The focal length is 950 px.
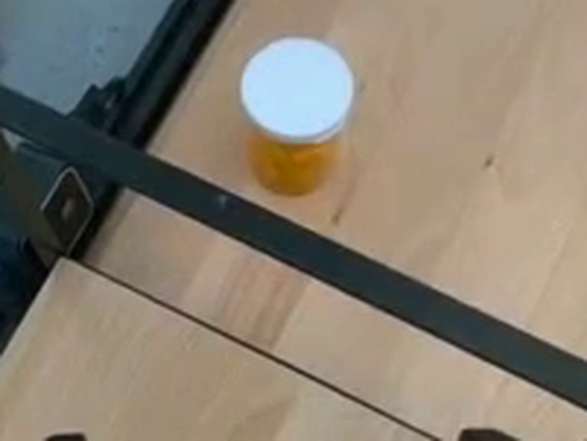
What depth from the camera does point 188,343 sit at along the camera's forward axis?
1.212 ft

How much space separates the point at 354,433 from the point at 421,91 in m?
0.187

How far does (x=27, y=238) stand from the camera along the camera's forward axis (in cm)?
37.0

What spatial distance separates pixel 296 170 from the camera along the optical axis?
1.382 ft

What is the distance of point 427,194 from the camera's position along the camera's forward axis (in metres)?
0.451

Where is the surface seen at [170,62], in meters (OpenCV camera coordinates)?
(-0.063, -0.078, 0.476)

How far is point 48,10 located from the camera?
4.791 feet

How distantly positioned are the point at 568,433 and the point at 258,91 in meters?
0.195

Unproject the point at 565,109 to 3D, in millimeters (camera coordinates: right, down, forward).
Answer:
(127, -51, 470)

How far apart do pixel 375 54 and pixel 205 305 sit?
154 mm

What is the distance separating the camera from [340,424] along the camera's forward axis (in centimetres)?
35.9

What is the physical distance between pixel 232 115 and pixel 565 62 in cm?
16.3

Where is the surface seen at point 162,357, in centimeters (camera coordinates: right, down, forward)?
(-5.3, 5.4, 36.6)

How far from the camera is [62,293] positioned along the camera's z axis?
14.74 inches

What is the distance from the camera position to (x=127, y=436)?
1.159 ft

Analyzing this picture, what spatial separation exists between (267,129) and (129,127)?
0.100 metres

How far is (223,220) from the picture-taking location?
0.810 ft

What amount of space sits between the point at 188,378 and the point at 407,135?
6.70 inches
